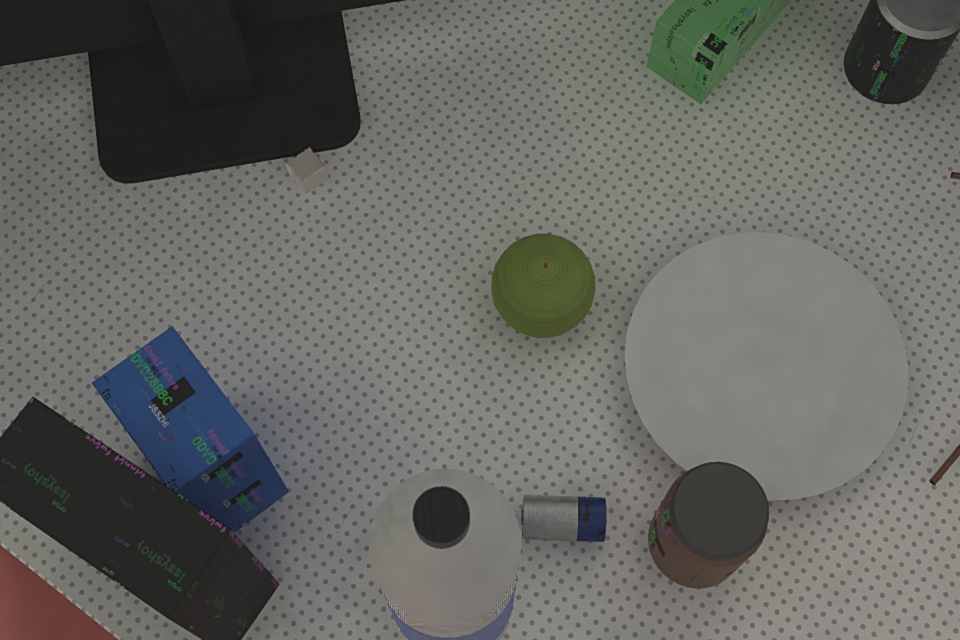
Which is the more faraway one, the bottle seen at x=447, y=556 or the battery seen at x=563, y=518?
battery
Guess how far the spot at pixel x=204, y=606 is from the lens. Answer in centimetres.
83.2
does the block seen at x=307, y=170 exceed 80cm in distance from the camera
yes
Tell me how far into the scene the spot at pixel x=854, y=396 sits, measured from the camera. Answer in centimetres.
102.6
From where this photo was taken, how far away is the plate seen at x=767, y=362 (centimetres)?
104.0
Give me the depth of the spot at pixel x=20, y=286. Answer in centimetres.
106.8
